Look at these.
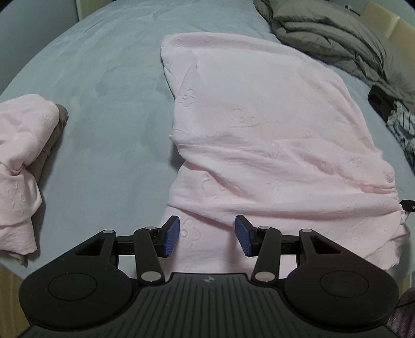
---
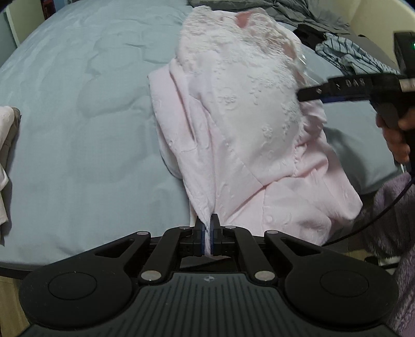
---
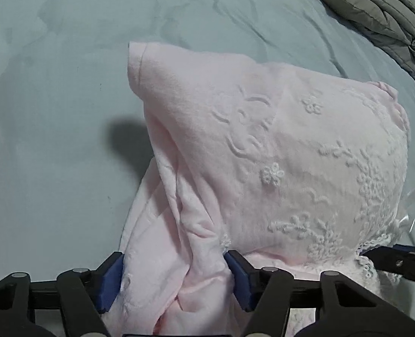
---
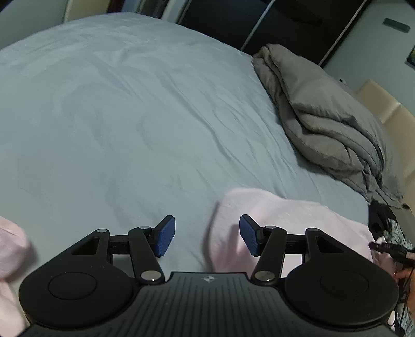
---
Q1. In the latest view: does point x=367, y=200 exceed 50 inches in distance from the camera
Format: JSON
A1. {"value": false}

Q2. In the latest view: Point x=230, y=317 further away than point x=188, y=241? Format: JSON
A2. {"value": false}

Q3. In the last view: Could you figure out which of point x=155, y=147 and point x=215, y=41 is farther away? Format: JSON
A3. {"value": "point x=215, y=41"}

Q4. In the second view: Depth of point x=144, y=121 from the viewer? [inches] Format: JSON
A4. {"value_in": 10.3}

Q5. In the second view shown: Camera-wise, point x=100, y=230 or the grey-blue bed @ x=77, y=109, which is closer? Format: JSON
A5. {"value": "point x=100, y=230"}

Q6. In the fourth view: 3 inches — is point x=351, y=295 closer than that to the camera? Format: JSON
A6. {"value": true}

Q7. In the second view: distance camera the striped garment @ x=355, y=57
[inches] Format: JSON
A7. {"value_in": 15.5}

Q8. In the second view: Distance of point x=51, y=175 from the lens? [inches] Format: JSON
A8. {"value_in": 8.2}

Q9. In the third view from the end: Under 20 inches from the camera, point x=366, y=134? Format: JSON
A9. {"value": true}

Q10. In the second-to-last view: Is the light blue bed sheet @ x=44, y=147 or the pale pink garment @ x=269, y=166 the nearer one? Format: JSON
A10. {"value": "pale pink garment"}

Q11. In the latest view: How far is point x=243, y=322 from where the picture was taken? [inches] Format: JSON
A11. {"value_in": 1.6}

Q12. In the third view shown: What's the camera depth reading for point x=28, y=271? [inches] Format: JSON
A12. {"value_in": 5.2}

